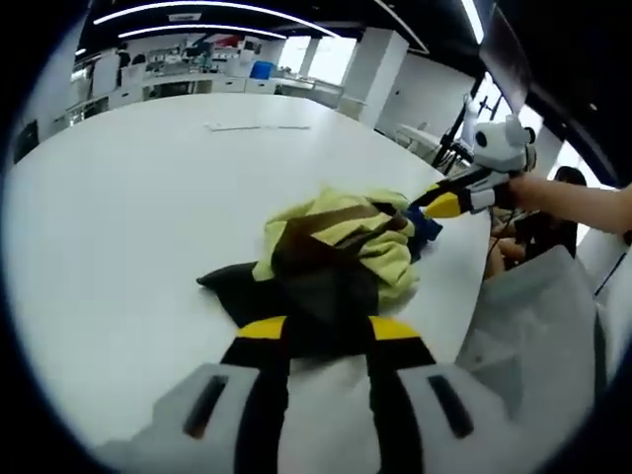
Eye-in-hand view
> From where this photo was taken, how far away is the spot at pixel [318, 95]? Give it in metres. Number only.
2.442
> How much extra depth does the spot at pixel [315, 152] have over the spot at pixel [348, 278]? Give it in metres. Number only.
0.271
> Compute the depth of the spot at pixel [327, 300] in camera coordinates. Give it in metres. Number only.
0.138
